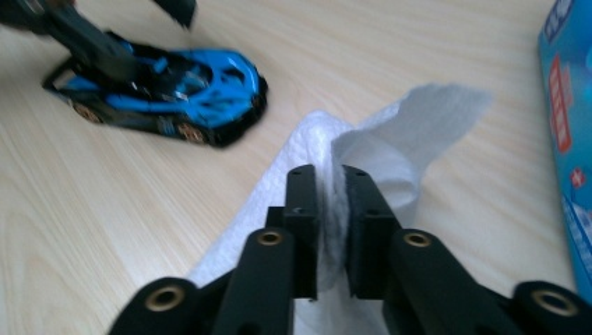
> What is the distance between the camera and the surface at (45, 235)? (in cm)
17.2cm.
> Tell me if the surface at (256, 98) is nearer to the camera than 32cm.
Yes.
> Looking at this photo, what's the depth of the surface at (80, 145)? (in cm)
21.2cm.
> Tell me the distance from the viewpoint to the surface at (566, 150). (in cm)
13.2cm.
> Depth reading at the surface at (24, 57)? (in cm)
29.9cm.
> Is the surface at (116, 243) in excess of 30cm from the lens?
No.
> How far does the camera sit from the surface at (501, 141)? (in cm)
16.3cm.
